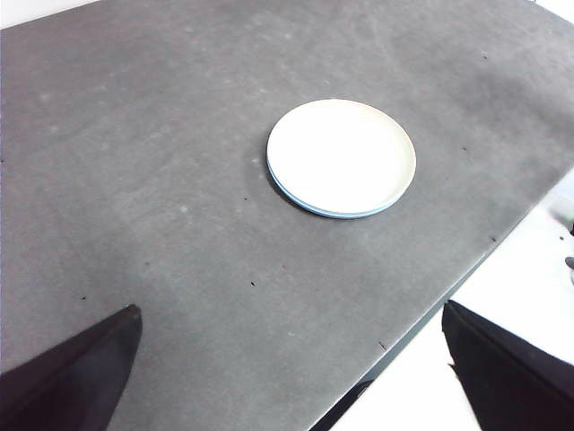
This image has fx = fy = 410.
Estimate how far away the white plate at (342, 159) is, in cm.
57.3
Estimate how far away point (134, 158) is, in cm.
55.6
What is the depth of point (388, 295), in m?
0.477
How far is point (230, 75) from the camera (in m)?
0.671
